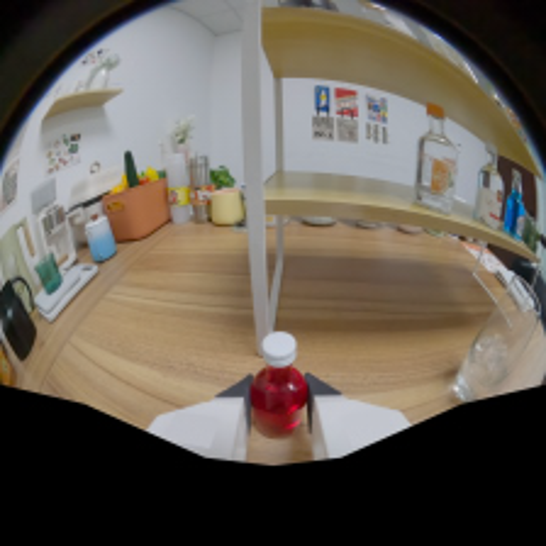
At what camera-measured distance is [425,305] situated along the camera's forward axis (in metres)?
0.262

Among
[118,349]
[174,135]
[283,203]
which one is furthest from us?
[174,135]

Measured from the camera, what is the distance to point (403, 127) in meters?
1.326

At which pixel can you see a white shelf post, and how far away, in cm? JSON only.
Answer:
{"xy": [259, 184], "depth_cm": 11.9}

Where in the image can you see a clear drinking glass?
[481, 361]

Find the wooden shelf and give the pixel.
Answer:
[366, 196]

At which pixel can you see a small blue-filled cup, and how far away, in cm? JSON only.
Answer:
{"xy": [101, 237], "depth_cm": 38.2}

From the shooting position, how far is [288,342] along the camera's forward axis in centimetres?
10.0

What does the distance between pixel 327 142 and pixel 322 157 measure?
0.489ft

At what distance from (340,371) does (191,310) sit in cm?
20.2

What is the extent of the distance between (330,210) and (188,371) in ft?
0.646

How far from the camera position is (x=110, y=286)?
32.1cm

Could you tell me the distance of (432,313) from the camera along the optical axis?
0.248 meters

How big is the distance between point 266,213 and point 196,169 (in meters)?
0.488

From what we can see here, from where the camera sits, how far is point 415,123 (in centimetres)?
125.4

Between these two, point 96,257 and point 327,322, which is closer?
point 327,322

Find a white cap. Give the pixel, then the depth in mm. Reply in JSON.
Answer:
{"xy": [279, 347], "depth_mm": 98}

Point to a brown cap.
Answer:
(437, 110)

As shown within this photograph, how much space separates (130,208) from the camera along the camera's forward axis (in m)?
0.443

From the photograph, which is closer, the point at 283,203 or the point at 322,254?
the point at 283,203

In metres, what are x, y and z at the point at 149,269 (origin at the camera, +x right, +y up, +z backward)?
(-0.242, 0.010, -0.370)

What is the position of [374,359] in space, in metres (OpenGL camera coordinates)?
(0.109, -0.092, -0.199)

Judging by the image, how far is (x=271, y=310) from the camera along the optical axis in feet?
0.873
